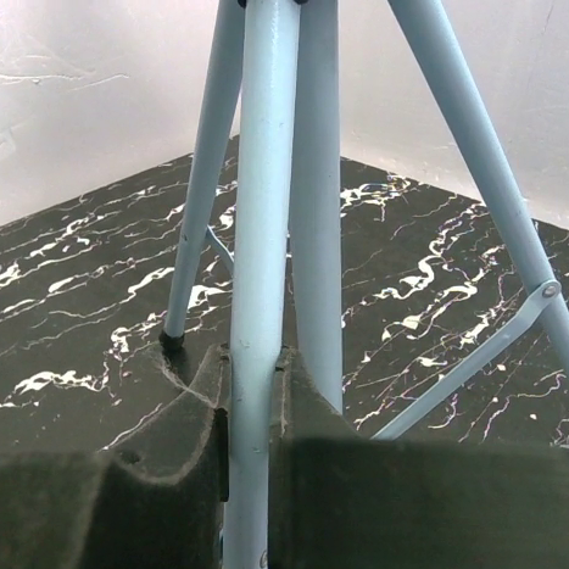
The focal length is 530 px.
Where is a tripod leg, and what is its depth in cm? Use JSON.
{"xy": [263, 244], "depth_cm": 12.8}
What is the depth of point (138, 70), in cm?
66.0
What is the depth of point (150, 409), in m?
0.367
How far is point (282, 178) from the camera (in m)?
0.128
